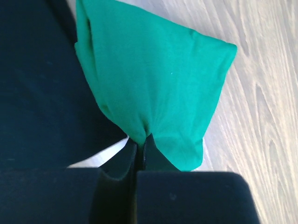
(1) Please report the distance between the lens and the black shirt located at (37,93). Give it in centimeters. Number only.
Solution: 16.9
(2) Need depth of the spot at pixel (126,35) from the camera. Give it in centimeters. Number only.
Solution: 19.2
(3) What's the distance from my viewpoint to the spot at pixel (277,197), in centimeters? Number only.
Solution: 40.3
